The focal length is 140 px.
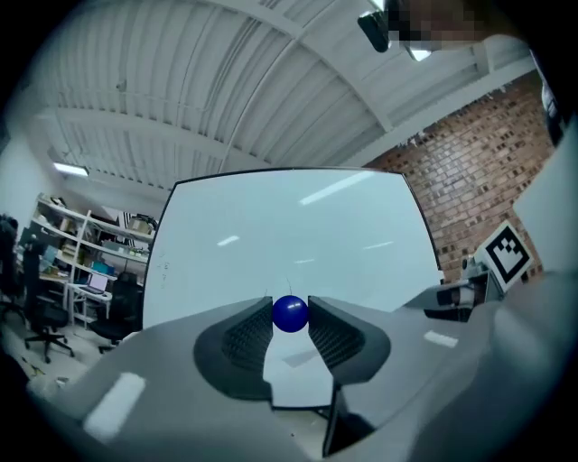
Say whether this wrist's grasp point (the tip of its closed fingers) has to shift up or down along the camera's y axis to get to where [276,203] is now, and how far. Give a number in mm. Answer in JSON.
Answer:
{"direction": "up", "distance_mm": 156}

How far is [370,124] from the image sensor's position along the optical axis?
3.903ft

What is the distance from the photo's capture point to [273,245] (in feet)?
1.395

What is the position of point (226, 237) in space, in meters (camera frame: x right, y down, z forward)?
(-0.213, 0.021, 0.443)

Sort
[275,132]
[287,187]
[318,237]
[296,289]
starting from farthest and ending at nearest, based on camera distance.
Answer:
[275,132], [287,187], [318,237], [296,289]

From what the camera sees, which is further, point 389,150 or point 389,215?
point 389,150

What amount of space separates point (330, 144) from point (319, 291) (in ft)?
5.751

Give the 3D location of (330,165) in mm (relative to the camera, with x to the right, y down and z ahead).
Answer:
(612, -957, 1805)

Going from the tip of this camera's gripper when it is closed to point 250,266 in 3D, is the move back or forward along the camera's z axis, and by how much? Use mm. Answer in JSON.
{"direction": "forward", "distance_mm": 292}

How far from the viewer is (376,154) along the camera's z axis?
122.8 centimetres

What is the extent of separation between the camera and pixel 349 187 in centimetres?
50.6

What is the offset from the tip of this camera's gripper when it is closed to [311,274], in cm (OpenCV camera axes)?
(5.8, 7.3, 27.4)

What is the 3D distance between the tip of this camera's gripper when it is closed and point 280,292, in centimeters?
28.8

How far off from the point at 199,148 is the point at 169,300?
1.685 metres

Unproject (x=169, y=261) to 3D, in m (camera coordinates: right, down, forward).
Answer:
(-0.453, 0.113, 0.416)

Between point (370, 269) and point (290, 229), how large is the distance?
28.6 centimetres

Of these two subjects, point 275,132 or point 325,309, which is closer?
point 325,309

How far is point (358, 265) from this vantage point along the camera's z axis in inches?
15.20

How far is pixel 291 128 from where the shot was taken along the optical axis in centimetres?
133.4

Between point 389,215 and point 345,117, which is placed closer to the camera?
point 389,215

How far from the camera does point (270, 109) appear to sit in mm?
1128

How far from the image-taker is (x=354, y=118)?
1.159 m

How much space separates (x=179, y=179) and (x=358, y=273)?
2721 millimetres

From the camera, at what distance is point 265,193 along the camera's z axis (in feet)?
1.667

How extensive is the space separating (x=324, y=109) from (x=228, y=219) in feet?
4.953

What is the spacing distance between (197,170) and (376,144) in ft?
7.996

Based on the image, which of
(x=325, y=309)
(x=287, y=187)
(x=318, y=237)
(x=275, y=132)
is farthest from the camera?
(x=275, y=132)
